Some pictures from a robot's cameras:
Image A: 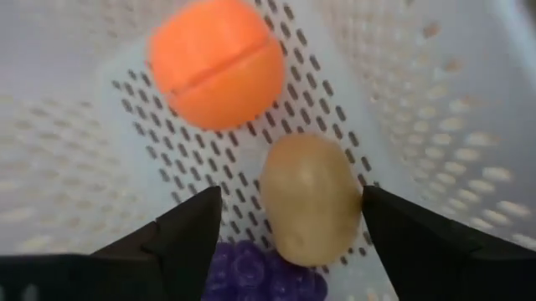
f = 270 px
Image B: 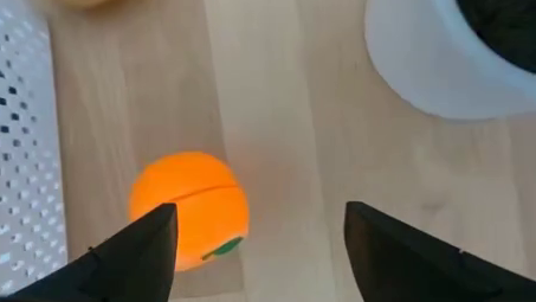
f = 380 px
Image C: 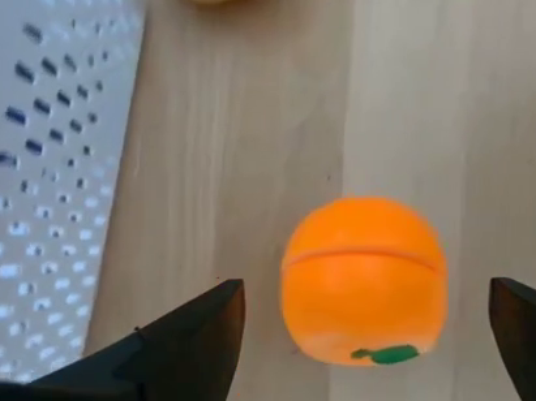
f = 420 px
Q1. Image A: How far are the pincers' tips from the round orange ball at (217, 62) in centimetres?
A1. 6.0 cm.

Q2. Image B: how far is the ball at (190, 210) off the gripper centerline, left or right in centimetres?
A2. 2.4 cm to the left.

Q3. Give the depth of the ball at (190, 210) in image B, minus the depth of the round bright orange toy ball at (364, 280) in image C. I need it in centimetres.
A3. 4.1 cm.

